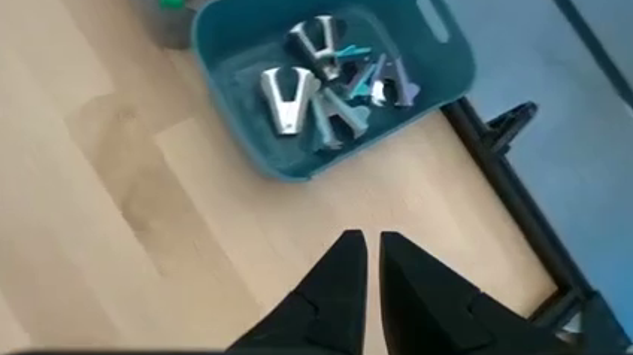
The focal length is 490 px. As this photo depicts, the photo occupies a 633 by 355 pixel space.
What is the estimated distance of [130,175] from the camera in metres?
0.379

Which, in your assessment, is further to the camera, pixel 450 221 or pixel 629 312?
pixel 629 312

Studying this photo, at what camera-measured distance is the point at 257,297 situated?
386 mm

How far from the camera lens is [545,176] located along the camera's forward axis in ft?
4.957

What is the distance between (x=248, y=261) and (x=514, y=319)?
0.336 m

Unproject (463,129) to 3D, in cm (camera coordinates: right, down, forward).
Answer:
(13.9, -4.6, 45.6)

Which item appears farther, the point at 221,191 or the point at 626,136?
the point at 626,136

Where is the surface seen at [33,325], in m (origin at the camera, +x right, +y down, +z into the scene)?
(-0.197, 0.103, 0.342)

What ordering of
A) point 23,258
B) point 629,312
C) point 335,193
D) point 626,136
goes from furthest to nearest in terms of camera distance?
point 626,136
point 629,312
point 335,193
point 23,258

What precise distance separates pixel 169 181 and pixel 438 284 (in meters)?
0.336

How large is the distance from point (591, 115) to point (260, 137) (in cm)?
156.8

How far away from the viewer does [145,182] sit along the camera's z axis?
1.249ft

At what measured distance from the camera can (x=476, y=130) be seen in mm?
454

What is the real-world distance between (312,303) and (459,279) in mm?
26

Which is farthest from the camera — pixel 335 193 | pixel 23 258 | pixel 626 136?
pixel 626 136

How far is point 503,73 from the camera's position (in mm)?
1547

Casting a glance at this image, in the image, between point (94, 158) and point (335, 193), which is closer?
point (94, 158)

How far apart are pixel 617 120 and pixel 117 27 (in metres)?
1.734

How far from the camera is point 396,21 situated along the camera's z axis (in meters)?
0.437

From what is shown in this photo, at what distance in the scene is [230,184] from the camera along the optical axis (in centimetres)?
39.8

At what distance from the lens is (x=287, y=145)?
413mm

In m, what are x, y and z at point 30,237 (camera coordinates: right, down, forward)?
(-0.205, 0.043, 0.352)

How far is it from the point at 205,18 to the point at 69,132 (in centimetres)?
13.8
